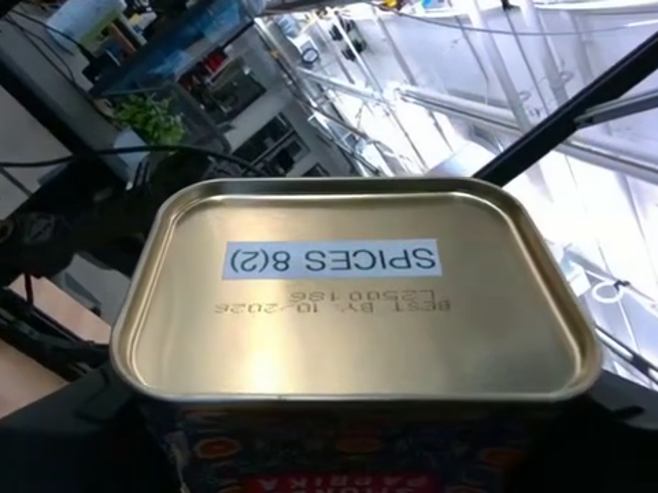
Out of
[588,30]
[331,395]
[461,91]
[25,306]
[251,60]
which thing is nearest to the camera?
[331,395]

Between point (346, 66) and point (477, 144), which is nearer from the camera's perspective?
point (477, 144)

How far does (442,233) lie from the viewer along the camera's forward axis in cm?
8.2

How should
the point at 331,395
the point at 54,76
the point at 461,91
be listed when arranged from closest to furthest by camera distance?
1. the point at 331,395
2. the point at 54,76
3. the point at 461,91

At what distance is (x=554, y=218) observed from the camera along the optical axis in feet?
13.339

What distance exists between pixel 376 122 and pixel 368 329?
5430 millimetres

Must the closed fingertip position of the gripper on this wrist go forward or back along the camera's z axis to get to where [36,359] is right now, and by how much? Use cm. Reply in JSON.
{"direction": "forward", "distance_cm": 46.5}

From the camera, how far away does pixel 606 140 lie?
317.2cm

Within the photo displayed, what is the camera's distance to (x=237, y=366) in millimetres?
64

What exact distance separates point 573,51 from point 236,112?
3.490 m

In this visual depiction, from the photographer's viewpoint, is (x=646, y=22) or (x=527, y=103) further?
(x=527, y=103)

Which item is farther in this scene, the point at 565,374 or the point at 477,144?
the point at 477,144

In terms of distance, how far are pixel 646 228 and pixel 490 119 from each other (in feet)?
4.471

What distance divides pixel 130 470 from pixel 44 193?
3.572 feet

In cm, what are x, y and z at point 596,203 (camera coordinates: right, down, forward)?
(203.9, -33.0, 357.0)

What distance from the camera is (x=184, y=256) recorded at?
7.6 cm

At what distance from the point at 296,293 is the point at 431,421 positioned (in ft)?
0.089

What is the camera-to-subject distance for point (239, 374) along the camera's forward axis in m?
0.063

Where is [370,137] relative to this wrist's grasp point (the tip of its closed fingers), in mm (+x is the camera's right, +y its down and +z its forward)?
(472, -1287, 5134)

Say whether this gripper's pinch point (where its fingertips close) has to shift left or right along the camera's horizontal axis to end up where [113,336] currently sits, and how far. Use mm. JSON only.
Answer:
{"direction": "left", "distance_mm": 33}

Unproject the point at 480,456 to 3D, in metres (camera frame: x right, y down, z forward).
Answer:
(0.024, 0.033, 0.071)

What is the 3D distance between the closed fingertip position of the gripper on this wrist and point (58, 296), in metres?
0.732

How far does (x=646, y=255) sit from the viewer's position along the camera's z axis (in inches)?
135.11

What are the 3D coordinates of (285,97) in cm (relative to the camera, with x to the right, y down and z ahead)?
(-52.1, -176.0, 524.6)

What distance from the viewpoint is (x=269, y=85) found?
17.078ft

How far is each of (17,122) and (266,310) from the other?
3327 millimetres

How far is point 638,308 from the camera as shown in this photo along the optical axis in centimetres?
377.9
